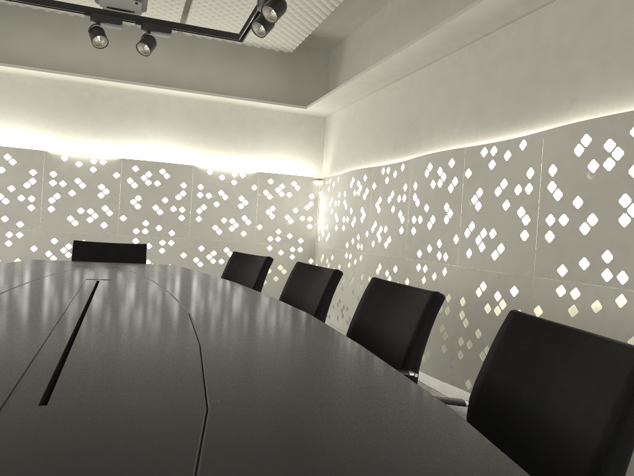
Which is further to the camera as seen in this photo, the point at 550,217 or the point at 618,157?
the point at 550,217

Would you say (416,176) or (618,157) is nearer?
(618,157)

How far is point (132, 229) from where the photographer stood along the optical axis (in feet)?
15.5

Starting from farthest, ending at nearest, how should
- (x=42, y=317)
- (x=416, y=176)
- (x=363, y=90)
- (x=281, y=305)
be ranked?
(x=363, y=90), (x=416, y=176), (x=281, y=305), (x=42, y=317)

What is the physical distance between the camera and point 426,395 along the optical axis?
2.79 feet

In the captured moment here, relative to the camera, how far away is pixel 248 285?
2.82m

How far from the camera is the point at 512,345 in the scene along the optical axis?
1132 millimetres

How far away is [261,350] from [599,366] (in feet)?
1.97

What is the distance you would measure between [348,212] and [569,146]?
2406mm

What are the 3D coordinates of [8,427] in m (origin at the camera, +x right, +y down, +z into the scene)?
(-0.35, 0.21, 0.62)

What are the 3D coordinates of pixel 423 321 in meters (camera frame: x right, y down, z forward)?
(0.29, 0.22, 1.47)

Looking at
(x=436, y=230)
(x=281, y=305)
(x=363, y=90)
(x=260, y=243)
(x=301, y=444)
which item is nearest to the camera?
(x=301, y=444)

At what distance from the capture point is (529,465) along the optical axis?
977 mm

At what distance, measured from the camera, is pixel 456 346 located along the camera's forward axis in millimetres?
2978

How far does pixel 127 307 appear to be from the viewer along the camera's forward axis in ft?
4.94

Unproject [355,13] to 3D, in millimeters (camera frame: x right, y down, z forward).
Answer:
(312, -1810, 4427)

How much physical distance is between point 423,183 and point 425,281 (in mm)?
614

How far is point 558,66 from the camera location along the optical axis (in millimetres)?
2476

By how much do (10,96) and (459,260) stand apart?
151 inches

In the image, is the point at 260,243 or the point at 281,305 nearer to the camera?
the point at 281,305

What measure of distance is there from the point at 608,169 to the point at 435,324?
1.35m

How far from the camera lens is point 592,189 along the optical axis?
7.08 feet

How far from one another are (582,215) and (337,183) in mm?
2800
